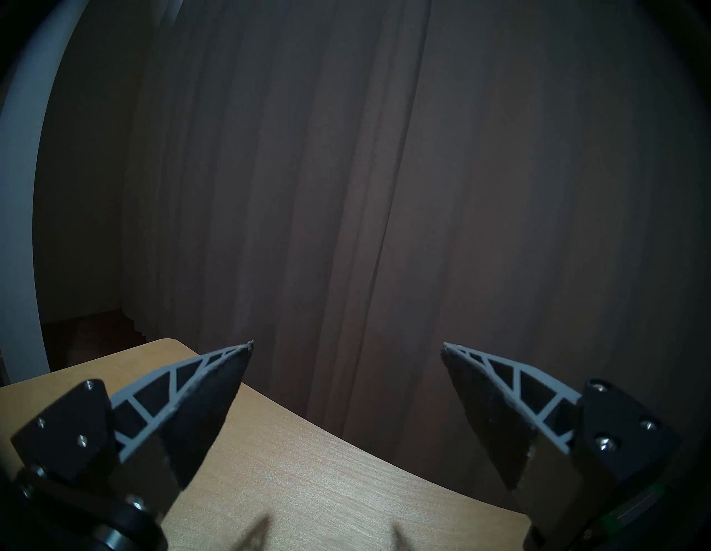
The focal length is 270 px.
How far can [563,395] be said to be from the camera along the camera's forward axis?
62 mm

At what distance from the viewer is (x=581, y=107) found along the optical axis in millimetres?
509

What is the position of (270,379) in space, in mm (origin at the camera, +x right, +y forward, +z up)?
(-319, 1038, -415)

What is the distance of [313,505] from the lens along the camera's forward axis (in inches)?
7.43

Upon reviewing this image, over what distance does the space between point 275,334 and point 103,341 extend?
1.309m

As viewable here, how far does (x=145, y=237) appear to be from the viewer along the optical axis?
132.2 centimetres

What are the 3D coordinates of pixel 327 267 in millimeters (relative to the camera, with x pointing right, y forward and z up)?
(-77, 869, 21)

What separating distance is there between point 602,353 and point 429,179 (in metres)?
0.612

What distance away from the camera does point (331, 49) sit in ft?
2.550

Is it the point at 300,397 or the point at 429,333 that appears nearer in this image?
the point at 429,333

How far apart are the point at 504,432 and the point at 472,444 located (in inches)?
33.28

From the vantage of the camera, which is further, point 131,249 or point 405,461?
point 131,249

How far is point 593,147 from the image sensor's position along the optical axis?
50.9 cm

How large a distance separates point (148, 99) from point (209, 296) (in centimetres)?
113.1

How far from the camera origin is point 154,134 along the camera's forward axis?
3.908 ft

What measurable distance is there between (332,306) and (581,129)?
821mm

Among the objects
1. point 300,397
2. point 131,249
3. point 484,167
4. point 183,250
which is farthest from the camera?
point 131,249

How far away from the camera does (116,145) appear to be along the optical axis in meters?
1.276

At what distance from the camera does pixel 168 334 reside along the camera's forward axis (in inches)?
52.63

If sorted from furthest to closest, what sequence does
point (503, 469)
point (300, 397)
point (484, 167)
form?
1. point (300, 397)
2. point (484, 167)
3. point (503, 469)

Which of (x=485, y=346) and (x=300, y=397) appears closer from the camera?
(x=485, y=346)

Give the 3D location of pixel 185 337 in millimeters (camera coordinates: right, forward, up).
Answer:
(-823, 1264, -313)

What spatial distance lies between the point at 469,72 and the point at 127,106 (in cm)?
173.4
